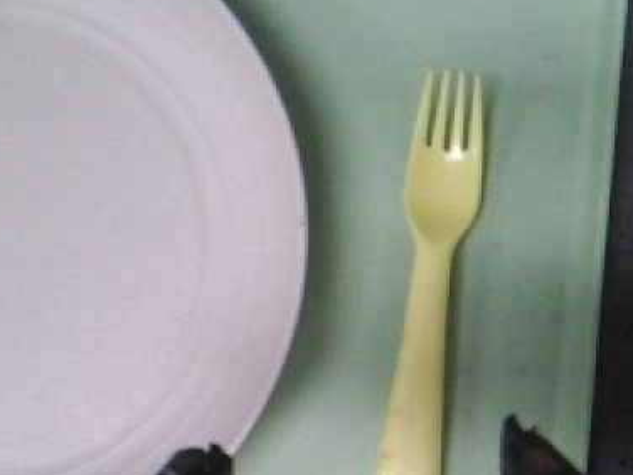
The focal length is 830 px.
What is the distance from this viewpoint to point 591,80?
275 millimetres

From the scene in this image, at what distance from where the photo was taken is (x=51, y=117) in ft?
0.943

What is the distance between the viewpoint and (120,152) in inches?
11.18

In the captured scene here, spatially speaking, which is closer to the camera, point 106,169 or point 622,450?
point 622,450

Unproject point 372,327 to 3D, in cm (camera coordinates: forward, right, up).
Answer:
(27.3, 1.9, -3.0)

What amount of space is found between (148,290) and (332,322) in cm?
6.2

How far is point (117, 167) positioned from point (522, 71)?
14.0 cm

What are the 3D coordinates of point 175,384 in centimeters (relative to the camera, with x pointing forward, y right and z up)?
(27.3, -4.6, -4.9)

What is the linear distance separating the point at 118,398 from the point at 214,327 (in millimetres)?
40

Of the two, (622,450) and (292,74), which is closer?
(622,450)

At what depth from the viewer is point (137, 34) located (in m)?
0.284

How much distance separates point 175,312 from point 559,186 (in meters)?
0.134

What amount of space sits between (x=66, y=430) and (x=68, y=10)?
0.462 ft

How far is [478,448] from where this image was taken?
26.6 centimetres

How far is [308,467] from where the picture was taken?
10.64 inches

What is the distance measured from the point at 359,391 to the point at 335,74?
0.350 ft

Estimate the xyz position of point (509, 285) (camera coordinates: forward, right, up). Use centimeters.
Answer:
(27.1, 6.4, -1.6)

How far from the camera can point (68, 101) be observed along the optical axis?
287 millimetres

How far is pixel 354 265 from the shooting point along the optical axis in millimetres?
276

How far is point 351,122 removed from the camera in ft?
0.923
